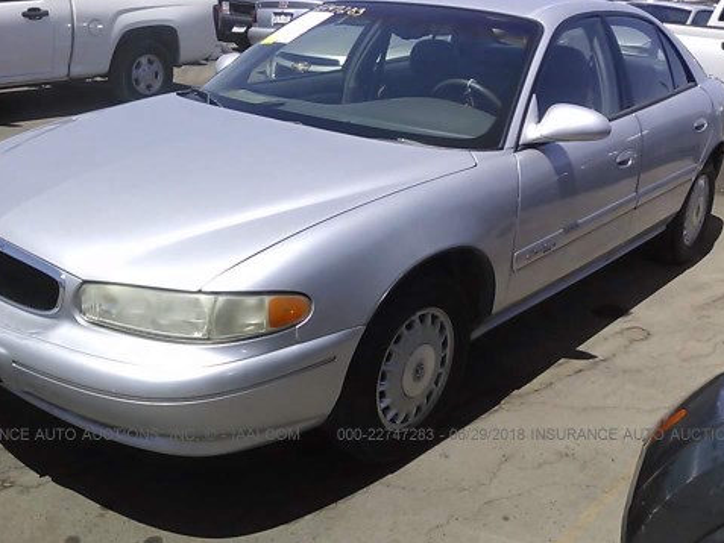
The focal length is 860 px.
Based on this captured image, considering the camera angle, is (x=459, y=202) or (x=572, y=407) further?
(x=572, y=407)

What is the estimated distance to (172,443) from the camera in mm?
2557

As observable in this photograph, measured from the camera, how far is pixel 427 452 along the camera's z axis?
3.30 m

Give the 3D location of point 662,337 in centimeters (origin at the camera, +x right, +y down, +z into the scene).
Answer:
(156, 34, 453)

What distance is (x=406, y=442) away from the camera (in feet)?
10.7

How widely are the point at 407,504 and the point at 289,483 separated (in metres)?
0.43

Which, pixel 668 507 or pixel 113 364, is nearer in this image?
pixel 668 507

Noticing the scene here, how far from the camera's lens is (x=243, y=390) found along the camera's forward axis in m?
2.50

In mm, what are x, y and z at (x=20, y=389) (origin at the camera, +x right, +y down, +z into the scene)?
(-1098, 378, 2718)

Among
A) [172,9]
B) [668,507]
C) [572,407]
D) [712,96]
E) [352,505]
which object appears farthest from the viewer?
[172,9]

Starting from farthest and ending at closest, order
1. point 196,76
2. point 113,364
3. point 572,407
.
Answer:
point 196,76
point 572,407
point 113,364

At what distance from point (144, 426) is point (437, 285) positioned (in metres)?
1.18

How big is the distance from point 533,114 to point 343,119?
0.79 meters

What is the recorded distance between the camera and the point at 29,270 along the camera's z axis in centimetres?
269

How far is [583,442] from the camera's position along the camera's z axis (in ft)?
11.5

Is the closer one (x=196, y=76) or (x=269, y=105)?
(x=269, y=105)

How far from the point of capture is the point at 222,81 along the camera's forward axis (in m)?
4.16

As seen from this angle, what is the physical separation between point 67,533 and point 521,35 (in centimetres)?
270

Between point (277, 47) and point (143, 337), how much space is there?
2205mm

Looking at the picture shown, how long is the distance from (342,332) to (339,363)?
0.35 ft

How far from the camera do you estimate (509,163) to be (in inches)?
134

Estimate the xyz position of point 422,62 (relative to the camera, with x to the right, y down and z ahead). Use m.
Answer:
(0.27, -0.94, 3.86)

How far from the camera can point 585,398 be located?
3.83 m
